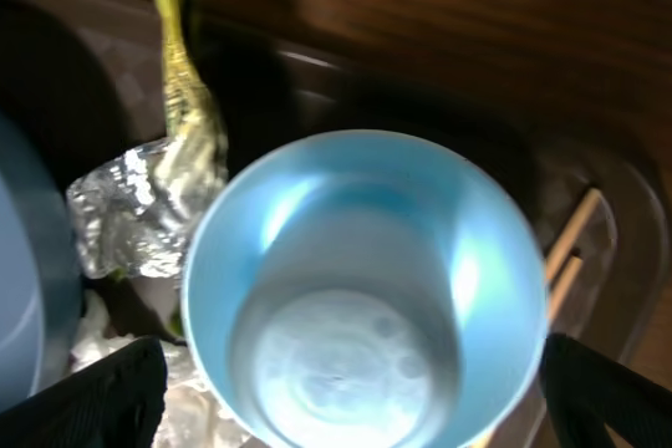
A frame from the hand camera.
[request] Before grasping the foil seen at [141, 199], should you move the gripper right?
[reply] no
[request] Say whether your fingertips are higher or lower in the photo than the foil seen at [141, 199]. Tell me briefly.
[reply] The fingertips are lower in the photo.
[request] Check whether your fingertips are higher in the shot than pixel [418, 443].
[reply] Yes.
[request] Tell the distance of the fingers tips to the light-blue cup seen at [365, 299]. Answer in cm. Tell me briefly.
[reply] Around 1.8 cm to the light-blue cup seen at [365, 299].
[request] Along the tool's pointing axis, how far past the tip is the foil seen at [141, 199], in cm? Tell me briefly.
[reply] Estimated 9.1 cm.
